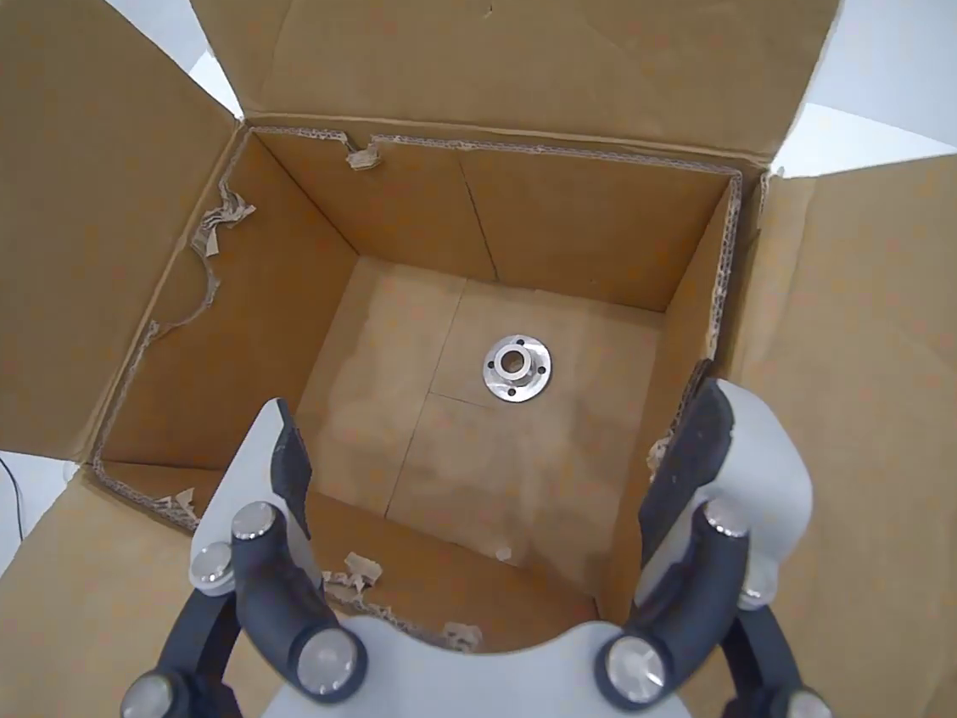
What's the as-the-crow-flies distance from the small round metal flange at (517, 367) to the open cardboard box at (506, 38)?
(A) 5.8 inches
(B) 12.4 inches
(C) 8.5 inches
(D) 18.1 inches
C
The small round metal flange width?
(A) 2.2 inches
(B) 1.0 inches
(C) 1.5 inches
A
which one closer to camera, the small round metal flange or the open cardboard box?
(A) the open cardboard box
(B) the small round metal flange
A
